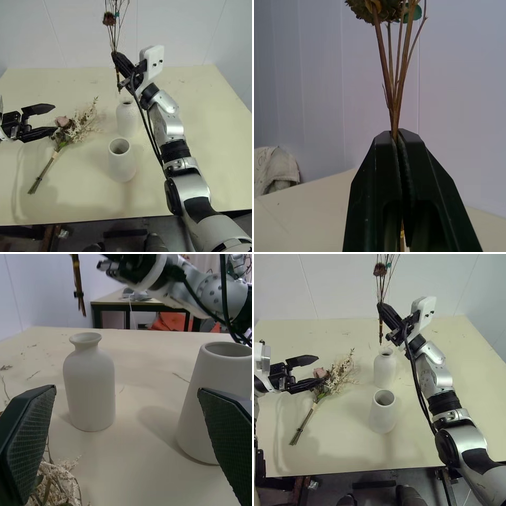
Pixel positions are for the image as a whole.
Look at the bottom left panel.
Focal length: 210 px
What's the camera depth reading for point (197, 273)? Use a full sentence.
The z-distance from the camera to point (197, 273) is 0.288 meters.
Depth ordering question: point (35, 442) in front of point (33, 331) relative to the camera?
yep
Quick check: how far is point (197, 273) from point (35, 442)? Tell me briefly.
Straight-line distance, point (197, 273) to point (35, 442): 0.300 meters.
Of the two, point (175, 304) and point (83, 498), which is closest to the camera? Use a full sentence.
From the camera's viewpoint, the closer of point (175, 304) and point (83, 498) is point (83, 498).
So which is further, point (137, 429) or point (225, 384)? Use a full sentence.
Of point (137, 429) and point (225, 384), the one with the larger depth is point (137, 429).
